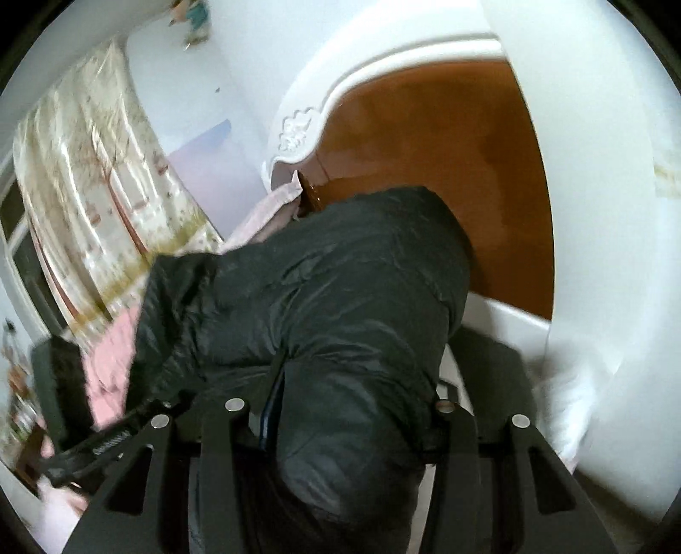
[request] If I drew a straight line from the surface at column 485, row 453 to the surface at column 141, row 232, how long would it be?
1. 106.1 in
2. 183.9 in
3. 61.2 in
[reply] 3.
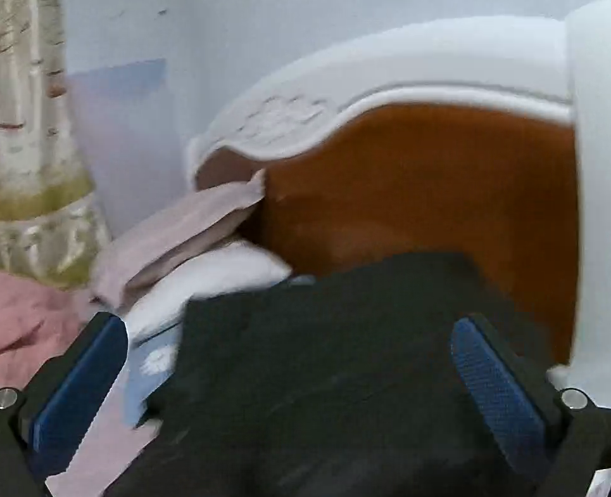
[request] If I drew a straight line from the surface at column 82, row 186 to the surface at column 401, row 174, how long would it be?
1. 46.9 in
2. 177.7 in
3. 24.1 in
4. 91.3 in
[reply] 1.
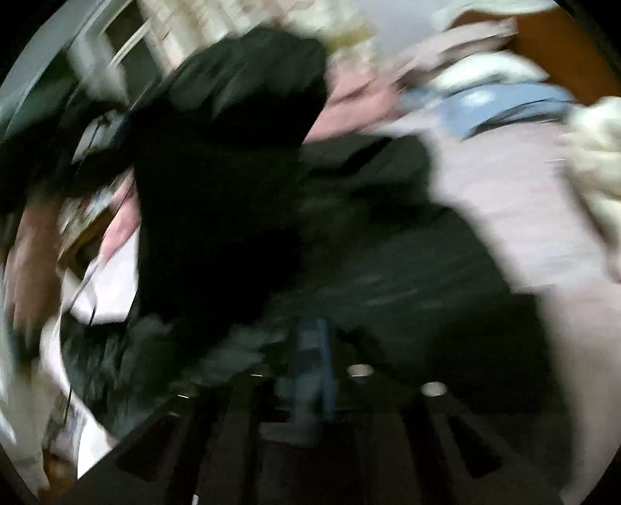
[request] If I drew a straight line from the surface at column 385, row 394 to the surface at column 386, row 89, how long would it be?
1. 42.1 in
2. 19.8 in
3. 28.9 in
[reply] 3.
